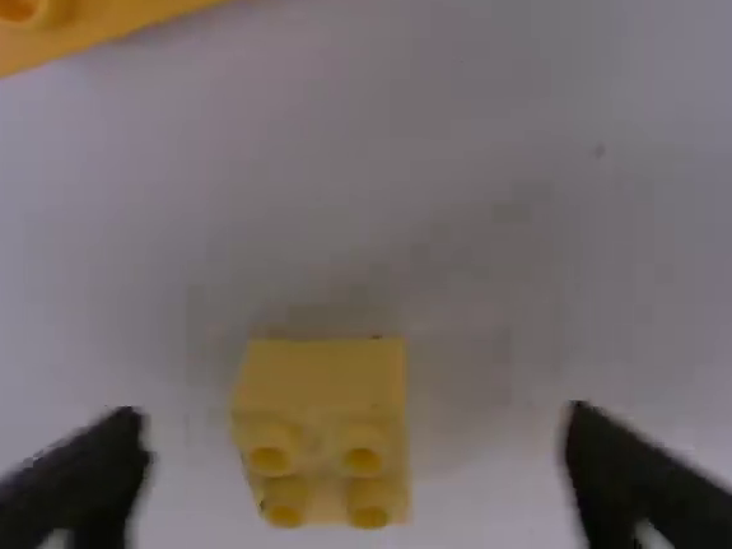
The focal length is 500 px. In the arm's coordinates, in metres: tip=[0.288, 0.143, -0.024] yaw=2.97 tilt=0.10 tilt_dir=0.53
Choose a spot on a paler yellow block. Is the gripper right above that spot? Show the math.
Paler yellow block: at (318, 405)
Going straight down, the gripper lands at: (354, 432)
Error right in the picture ≈ -0.006 m
Error up in the picture ≈ 0.012 m
Picture right, in the arm's axes = (cos(yaw), sin(yaw)) = (cos(2.97), sin(2.97)) = (-0.985, 0.171)
Picture up, in the arm's axes = (-sin(yaw), cos(yaw)) = (-0.171, -0.985)
Move = error right · picture right + error up · picture up = -0.006 · (-0.985, 0.171) + 0.012 · (-0.171, -0.985) = (0.004, -0.013) m
New position = tip + move = (0.288, 0.143) + (0.004, -0.013) = (0.292, 0.130) m
Distance to move = √(0.004² + (-0.013)²) = 0.014 m
Lined up (within 0.02 m)? 0.014 < 0.02, so yes
